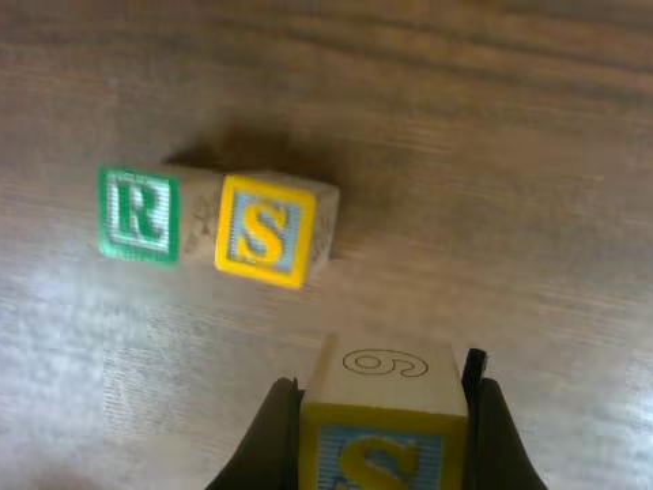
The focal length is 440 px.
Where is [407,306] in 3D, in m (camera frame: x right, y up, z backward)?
(0.031, -0.023, -0.165)

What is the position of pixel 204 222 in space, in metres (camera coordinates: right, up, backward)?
(-0.041, 0.008, -0.154)

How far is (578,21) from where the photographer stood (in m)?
0.131

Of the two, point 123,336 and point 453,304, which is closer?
point 453,304

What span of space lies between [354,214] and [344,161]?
0.064 ft

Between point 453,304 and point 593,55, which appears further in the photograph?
point 453,304

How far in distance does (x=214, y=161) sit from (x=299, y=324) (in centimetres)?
7.2

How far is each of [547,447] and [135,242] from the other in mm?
168

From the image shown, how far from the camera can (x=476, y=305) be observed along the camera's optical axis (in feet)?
0.519

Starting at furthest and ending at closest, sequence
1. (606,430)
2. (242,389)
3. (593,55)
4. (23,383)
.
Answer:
(23,383)
(242,389)
(606,430)
(593,55)

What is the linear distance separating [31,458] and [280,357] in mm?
150

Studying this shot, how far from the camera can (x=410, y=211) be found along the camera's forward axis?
6.19 inches

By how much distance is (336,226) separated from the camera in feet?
0.542

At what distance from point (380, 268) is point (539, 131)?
7.3 cm

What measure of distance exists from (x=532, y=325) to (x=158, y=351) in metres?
0.155

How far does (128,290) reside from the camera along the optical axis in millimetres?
195

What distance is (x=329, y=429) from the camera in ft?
0.251

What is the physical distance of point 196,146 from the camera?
17.3 cm

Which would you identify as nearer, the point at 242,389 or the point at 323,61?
the point at 323,61

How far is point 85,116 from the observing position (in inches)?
7.20

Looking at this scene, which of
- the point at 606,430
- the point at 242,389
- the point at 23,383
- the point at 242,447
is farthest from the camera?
the point at 23,383

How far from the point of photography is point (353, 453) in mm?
77

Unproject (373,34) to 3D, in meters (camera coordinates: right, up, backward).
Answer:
(0.016, 0.071, -0.148)
